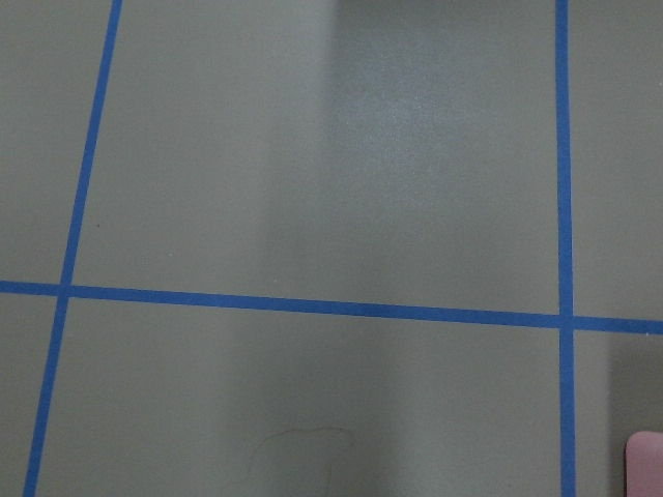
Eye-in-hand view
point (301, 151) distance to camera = 40 centimeters
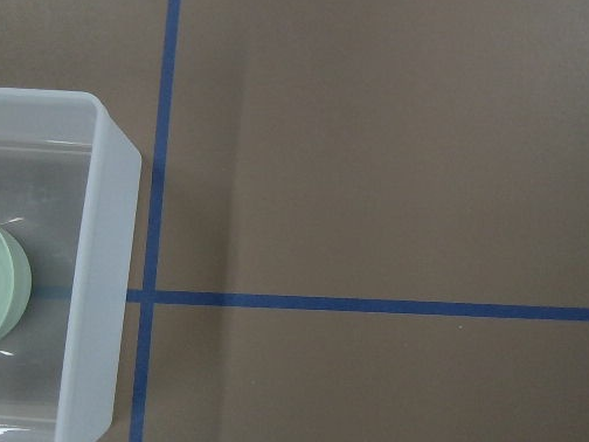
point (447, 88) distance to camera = 43 centimeters
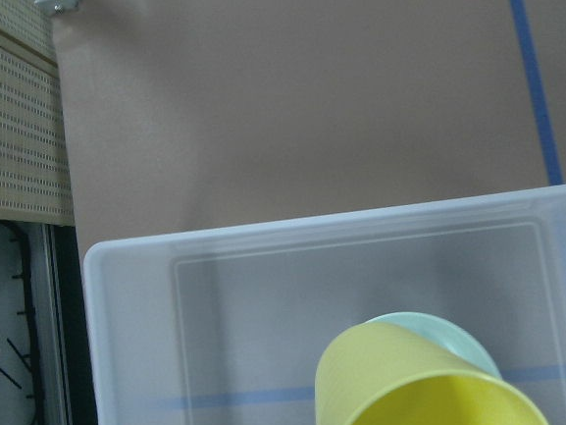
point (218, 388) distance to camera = 37 centimeters
